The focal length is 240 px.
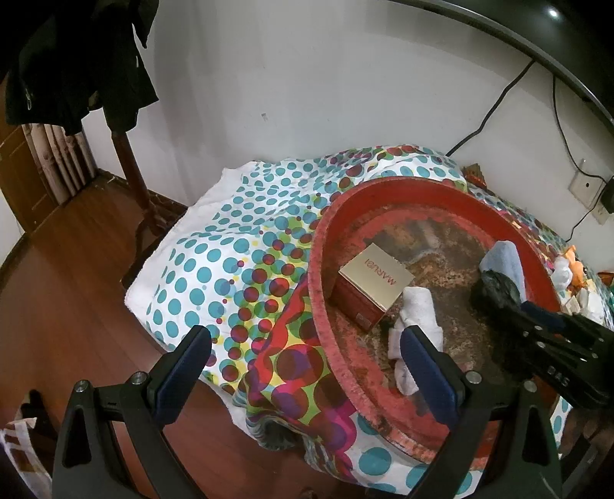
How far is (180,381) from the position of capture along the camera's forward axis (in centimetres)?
7.2

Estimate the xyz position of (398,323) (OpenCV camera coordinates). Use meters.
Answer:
(0.065, 0.044, 0.155)

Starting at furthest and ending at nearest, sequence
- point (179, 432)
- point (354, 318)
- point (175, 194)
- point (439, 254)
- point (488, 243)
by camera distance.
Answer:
1. point (175, 194)
2. point (179, 432)
3. point (488, 243)
4. point (439, 254)
5. point (354, 318)

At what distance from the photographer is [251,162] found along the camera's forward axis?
2.024 ft

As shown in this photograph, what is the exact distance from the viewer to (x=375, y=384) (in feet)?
0.506

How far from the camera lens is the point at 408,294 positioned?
0.148 metres

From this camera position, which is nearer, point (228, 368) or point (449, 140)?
point (228, 368)

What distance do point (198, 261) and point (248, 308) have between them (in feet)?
0.351

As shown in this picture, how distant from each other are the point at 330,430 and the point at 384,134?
19.80 inches

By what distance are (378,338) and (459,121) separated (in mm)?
427

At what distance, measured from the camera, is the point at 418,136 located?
15.41 inches

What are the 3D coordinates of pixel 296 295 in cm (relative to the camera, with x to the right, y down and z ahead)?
(-0.8, 3.1, 20.6)

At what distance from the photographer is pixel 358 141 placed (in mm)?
466

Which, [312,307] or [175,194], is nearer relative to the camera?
[312,307]

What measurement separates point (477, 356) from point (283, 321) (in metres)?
0.186

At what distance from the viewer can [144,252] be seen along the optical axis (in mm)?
406

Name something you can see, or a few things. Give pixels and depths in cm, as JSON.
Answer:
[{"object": "polka-dot bedspread", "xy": [230, 246], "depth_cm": 35.2}]

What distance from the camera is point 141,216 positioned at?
1.126 m
